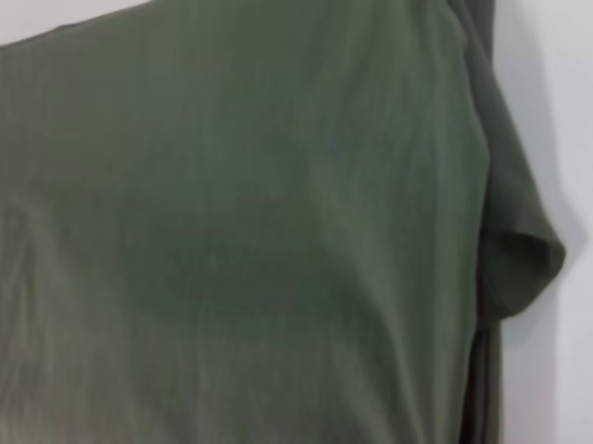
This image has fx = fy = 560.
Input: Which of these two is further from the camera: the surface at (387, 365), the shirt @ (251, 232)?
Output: The shirt @ (251, 232).
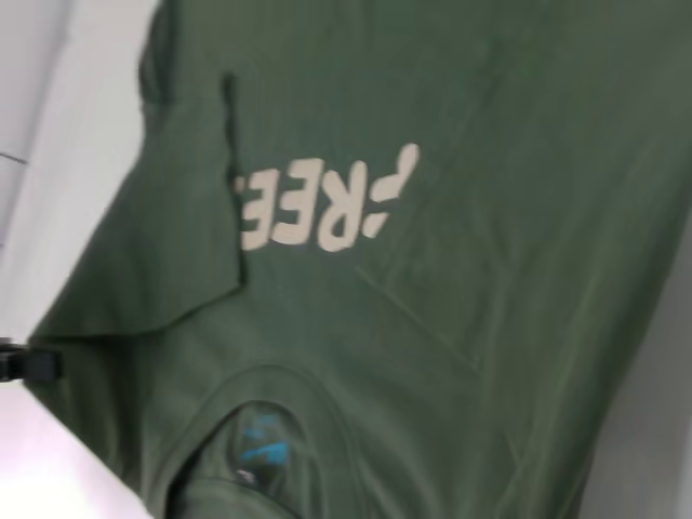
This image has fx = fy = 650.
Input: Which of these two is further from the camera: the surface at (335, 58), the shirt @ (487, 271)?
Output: The surface at (335, 58).
